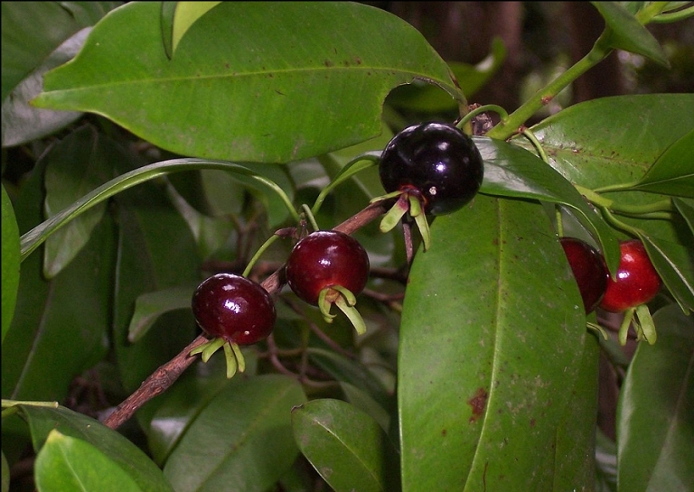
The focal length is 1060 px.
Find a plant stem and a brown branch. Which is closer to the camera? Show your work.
Plant stem: at (550, 90), depth ~ 22.5 cm
Brown branch: at (185, 359), depth ~ 20.3 cm
Depths: 20.3 < 22.5
Closer: brown branch
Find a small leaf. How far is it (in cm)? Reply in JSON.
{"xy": [98, 442], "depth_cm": 18.6}
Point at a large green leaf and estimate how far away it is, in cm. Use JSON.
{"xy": [490, 352], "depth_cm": 19.6}
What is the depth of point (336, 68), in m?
0.22
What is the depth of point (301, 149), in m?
0.21
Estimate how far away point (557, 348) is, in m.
0.20
